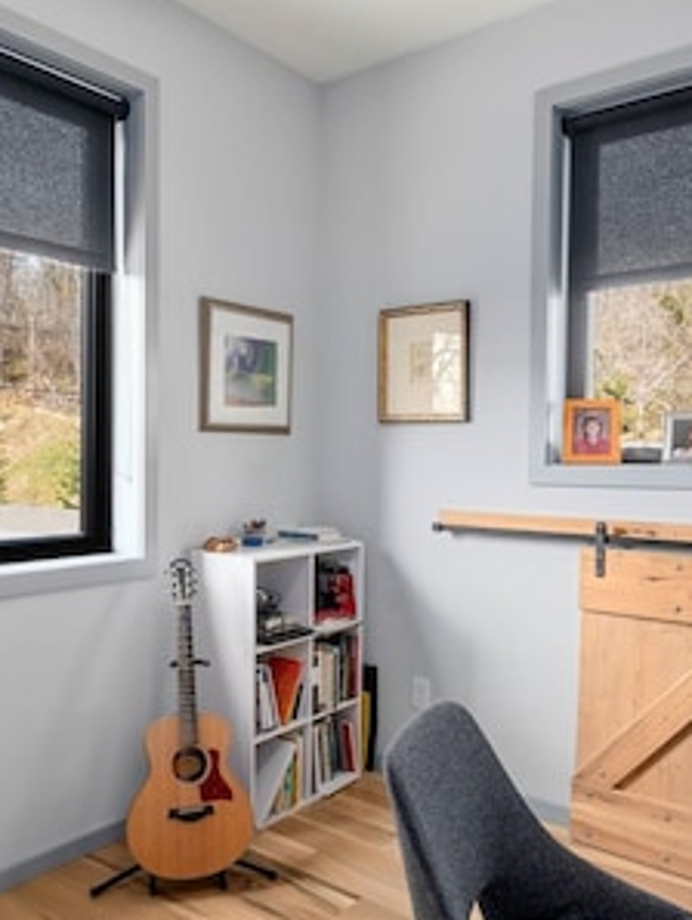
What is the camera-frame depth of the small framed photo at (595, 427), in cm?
272.3
